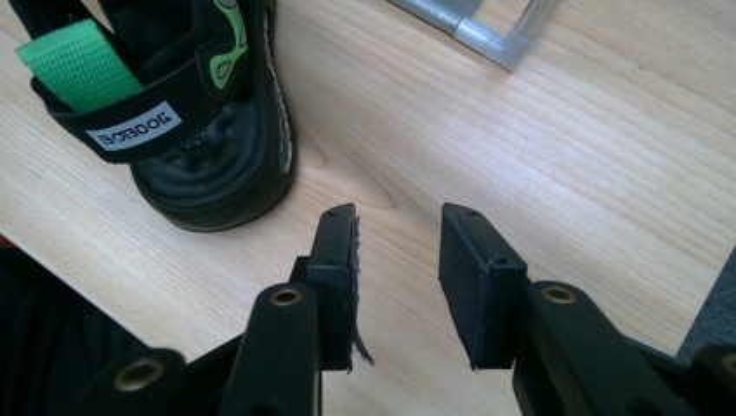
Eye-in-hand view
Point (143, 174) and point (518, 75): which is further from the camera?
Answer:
point (518, 75)
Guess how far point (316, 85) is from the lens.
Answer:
19.4 centimeters
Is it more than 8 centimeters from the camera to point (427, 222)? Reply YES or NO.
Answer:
YES
